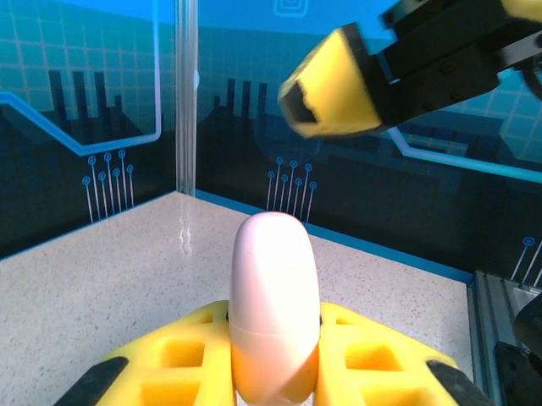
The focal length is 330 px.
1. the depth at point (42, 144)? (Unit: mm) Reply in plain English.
Point (42, 144) appears at a camera distance of 577 millimeters.
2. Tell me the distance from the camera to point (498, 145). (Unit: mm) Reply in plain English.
The picture puts point (498, 145) at a depth of 573 millimeters.
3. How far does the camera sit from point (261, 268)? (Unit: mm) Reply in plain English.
The distance between the camera and point (261, 268) comes out to 69 millimeters.
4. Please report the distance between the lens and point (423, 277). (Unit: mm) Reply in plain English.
Point (423, 277) lies at roughly 612 millimeters from the camera.
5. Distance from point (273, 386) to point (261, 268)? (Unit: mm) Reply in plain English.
distance from point (261, 268) to point (273, 386) is roughly 24 millimeters
